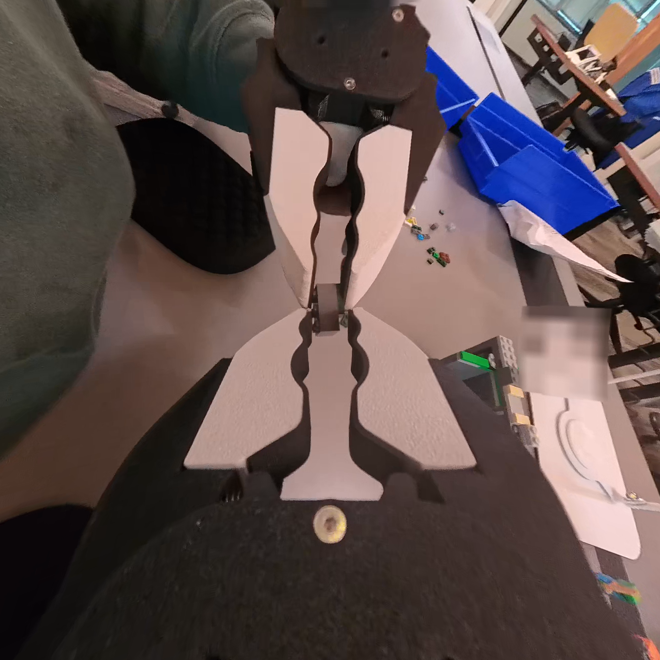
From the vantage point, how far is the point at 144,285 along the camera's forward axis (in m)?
0.228

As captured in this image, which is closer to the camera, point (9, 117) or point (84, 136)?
point (9, 117)

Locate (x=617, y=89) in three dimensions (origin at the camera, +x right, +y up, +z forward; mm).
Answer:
(3515, 2943, 3385)

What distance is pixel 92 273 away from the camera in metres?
0.164

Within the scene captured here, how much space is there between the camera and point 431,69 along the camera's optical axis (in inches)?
20.64

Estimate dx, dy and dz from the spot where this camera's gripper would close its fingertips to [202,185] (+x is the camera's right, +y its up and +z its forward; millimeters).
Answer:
(-124, 133, 127)

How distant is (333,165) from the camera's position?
0.540 feet

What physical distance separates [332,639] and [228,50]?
0.985ft

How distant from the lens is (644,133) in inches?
109.68

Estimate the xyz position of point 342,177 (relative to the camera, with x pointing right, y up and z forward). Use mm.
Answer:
(8, 95, 173)

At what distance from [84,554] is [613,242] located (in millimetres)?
4949

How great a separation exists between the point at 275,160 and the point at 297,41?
53 millimetres

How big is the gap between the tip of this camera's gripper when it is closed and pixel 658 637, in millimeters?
515

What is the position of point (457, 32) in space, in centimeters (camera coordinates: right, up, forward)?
(40.9, 95.5, 89.0)

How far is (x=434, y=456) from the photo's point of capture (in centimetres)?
6.5

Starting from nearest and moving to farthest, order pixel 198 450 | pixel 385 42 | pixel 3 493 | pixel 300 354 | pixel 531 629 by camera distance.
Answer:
1. pixel 531 629
2. pixel 198 450
3. pixel 300 354
4. pixel 385 42
5. pixel 3 493

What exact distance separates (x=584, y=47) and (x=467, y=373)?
360.4 centimetres

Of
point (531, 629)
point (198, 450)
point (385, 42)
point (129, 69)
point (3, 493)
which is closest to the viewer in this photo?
point (531, 629)

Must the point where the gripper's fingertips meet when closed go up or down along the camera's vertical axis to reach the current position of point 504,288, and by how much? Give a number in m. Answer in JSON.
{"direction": "up", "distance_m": 0.062}

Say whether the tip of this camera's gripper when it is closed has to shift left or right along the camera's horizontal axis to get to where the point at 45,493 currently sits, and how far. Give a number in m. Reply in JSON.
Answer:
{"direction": "left", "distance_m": 0.163}

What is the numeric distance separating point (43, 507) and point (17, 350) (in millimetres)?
93

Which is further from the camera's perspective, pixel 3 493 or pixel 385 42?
pixel 3 493

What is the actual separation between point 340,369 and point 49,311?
208mm

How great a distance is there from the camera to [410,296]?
36.1cm

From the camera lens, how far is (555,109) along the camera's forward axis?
3.256 m

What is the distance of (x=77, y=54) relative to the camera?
0.147m

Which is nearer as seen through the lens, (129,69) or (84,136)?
(84,136)
